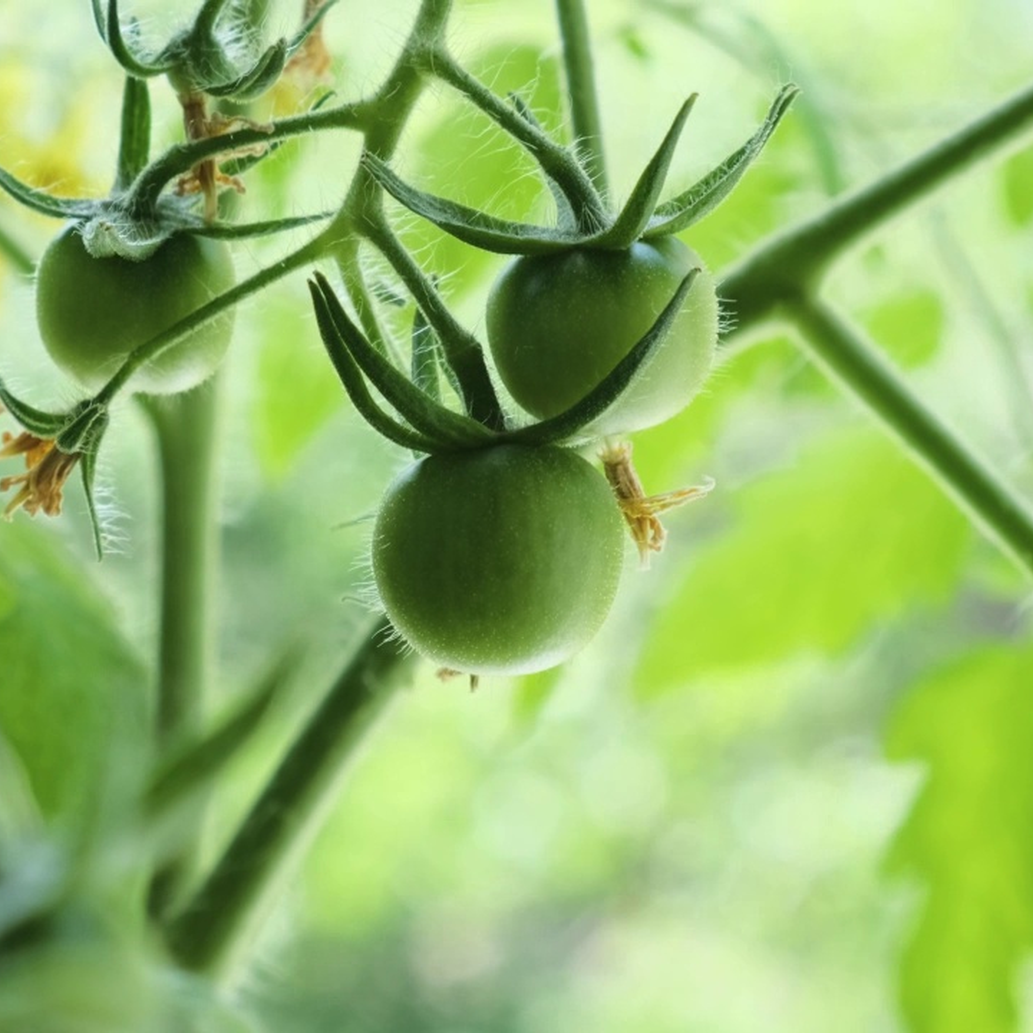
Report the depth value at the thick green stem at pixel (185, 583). 0.300 m
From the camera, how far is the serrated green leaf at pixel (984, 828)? 0.324 m
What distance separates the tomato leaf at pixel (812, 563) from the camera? 0.358 m
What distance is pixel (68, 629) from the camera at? 0.270 m
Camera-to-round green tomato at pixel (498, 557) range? 0.192 m
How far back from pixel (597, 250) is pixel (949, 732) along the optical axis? 0.134 m
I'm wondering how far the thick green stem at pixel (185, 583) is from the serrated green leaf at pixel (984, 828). 0.109 m
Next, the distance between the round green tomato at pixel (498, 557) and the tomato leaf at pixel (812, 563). 0.173 m
